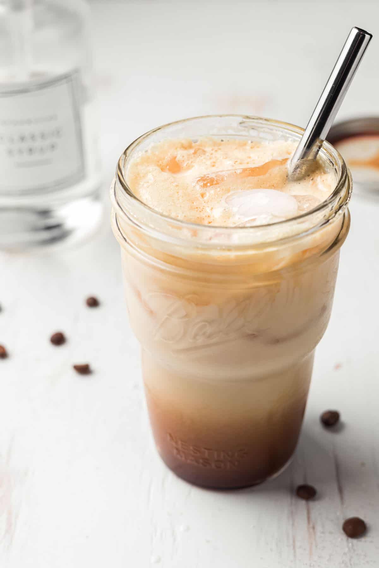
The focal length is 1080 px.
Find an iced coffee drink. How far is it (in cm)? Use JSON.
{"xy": [228, 286], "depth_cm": 40.6}
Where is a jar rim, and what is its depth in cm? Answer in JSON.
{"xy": [240, 233], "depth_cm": 39.5}
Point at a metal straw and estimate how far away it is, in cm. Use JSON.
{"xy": [329, 103], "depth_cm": 41.6}
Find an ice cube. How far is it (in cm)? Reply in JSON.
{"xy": [262, 203], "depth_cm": 41.6}
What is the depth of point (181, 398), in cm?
45.8
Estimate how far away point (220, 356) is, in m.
0.43
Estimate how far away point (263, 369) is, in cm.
43.5
